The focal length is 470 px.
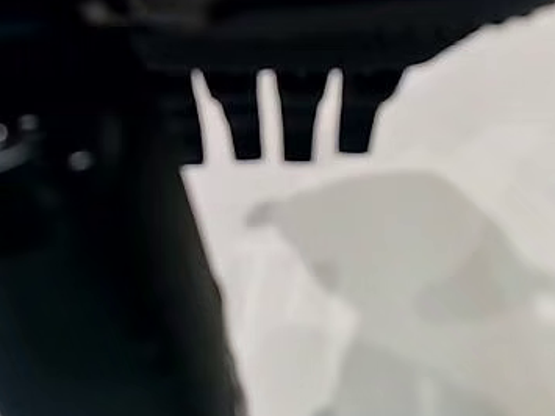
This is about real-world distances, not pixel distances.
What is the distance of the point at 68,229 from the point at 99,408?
3.6cm

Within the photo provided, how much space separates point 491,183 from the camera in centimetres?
21.4

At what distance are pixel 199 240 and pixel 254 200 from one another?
0.16 metres

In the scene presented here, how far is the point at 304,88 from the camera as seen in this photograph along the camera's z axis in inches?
4.10

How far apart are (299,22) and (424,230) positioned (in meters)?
0.17

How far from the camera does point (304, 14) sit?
61 mm

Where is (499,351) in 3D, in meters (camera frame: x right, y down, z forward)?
(0.095, 0.061, 0.203)

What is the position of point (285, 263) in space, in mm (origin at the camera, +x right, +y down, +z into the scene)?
(4, 27, 238)

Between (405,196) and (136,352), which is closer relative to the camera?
(136,352)

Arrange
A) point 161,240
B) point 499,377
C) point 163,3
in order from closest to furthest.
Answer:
point 163,3, point 161,240, point 499,377

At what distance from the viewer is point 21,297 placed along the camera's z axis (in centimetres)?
7.0

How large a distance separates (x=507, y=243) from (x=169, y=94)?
175 millimetres

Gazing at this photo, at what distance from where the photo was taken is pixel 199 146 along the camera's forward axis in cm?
11.5

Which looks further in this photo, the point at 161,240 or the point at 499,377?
the point at 499,377

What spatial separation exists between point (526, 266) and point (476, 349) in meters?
0.04

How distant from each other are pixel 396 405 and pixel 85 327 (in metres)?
0.17

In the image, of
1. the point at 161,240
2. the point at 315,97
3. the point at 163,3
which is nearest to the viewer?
the point at 163,3

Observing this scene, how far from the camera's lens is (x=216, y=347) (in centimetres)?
9.8

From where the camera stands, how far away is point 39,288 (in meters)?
0.07

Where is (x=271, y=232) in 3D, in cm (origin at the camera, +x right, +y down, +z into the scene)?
(-0.3, 1.2, 24.6)

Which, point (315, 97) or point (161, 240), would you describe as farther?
point (315, 97)

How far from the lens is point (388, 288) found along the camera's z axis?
219 mm

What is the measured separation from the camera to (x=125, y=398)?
3.34 inches
